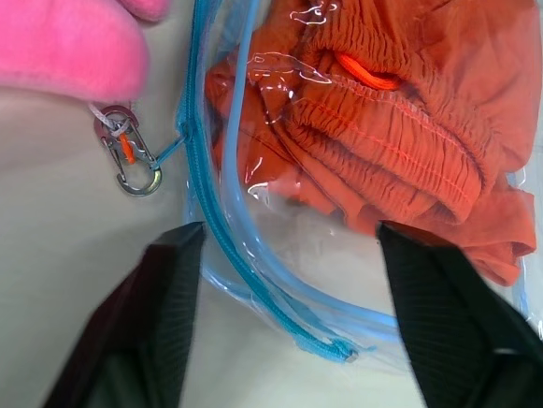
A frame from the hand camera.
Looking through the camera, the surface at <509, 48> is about 0.174 m away.
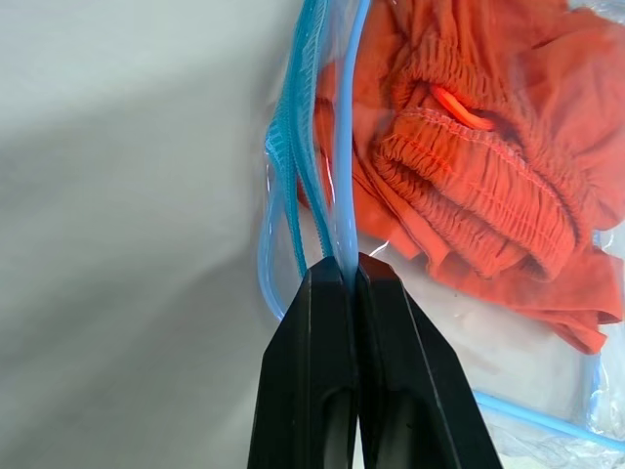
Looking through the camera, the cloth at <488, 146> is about 0.133 m away.
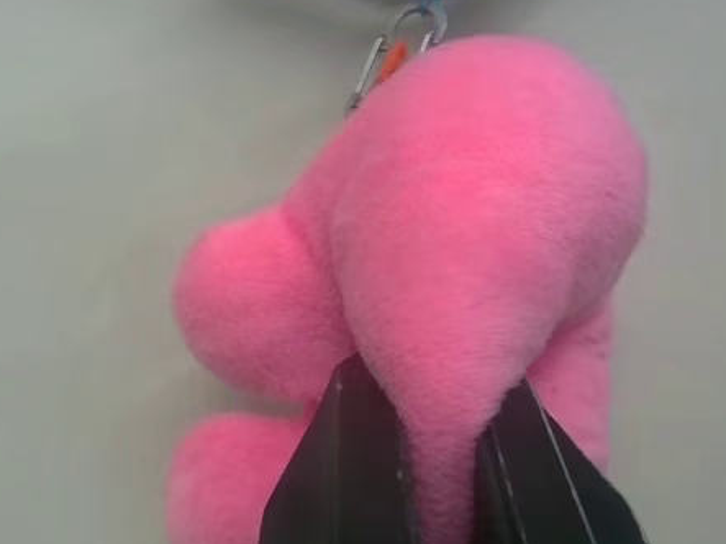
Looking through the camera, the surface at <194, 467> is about 0.095 m away.
